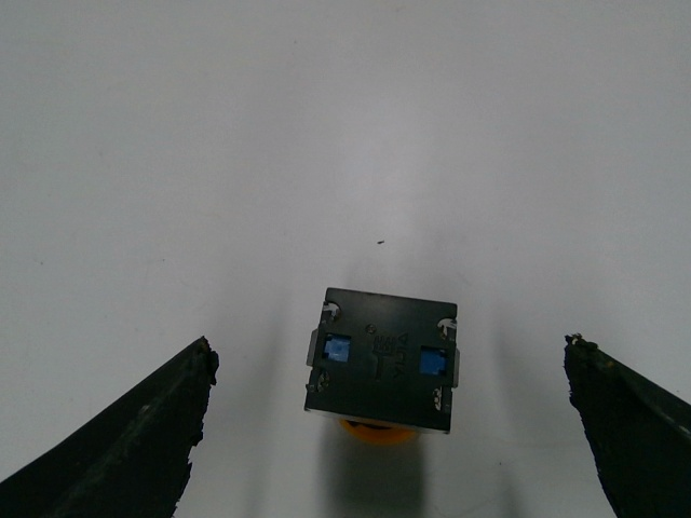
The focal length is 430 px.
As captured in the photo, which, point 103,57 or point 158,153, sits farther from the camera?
point 103,57

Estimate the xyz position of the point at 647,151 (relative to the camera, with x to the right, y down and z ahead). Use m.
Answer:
(0.159, -0.060, 0.224)

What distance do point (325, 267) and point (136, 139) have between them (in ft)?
0.457

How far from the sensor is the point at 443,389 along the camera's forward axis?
10.0 centimetres

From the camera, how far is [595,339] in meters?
0.185

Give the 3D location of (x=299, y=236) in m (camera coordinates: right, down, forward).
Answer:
(-0.022, -0.014, 0.213)

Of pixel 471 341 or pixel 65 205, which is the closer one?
pixel 471 341

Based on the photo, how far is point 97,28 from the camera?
0.956ft

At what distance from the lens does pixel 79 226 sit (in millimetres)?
225

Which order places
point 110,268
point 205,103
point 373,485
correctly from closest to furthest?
1. point 373,485
2. point 110,268
3. point 205,103

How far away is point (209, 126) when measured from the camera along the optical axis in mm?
247

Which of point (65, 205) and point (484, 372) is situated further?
point (65, 205)

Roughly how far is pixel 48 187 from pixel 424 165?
0.208m

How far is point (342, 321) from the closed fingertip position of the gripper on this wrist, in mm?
13

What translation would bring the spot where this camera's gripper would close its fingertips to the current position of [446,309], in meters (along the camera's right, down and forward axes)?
(0.016, -0.010, 0.006)

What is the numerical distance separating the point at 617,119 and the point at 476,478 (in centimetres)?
20.1

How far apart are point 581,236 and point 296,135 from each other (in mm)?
156

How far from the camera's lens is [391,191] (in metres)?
0.221

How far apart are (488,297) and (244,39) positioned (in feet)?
0.728

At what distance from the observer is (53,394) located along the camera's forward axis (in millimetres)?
189

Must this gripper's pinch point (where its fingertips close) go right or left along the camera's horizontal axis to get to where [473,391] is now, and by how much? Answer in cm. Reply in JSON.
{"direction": "right", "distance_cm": 4.5}

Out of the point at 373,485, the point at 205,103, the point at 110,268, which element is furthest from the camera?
the point at 205,103

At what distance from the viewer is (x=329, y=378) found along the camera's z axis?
4.04 inches

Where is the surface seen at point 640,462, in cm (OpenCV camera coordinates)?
(5.4, 3.6, 7.8)

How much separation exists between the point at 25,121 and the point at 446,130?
0.826 feet

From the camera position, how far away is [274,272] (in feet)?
0.676

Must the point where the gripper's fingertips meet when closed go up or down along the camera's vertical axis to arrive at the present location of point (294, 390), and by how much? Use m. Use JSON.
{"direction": "down", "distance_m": 0.032}
